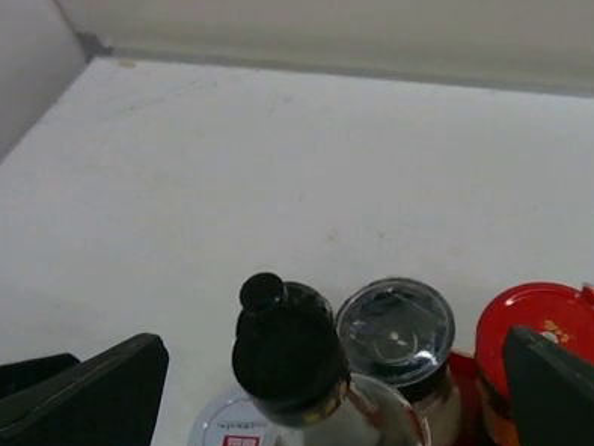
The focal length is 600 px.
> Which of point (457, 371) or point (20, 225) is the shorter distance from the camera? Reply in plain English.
Point (457, 371) is the nearer one.
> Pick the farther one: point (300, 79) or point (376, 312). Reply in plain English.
The more distant is point (300, 79).
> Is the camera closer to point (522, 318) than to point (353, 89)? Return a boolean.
true
